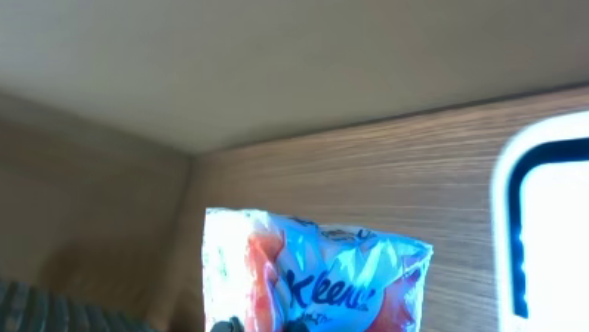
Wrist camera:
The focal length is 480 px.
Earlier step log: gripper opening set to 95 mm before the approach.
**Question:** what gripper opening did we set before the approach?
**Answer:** The gripper opening was set to 95 mm.

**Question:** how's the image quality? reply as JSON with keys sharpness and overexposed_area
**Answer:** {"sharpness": "soft", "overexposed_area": "right edge"}

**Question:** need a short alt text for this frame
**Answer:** A shiny blue, white and red packet by a brown wood-grain surface, with a bright white-framed object at the right.

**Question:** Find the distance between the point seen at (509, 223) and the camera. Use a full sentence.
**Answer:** The depth of the point seen at (509, 223) is 15.7 centimeters.

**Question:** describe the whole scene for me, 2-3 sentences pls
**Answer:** A shiny plastic packet in blue, white and red with dark script lettering sits at the bottom of the view, in front of a brown wood-grain surface. Plain grey-tan surfaces fill the top and left, and a white rounded frame with a dark inner border and a very bright centre is cut off at the right edge. A dark ribbed thing shows in the bottom left corner.

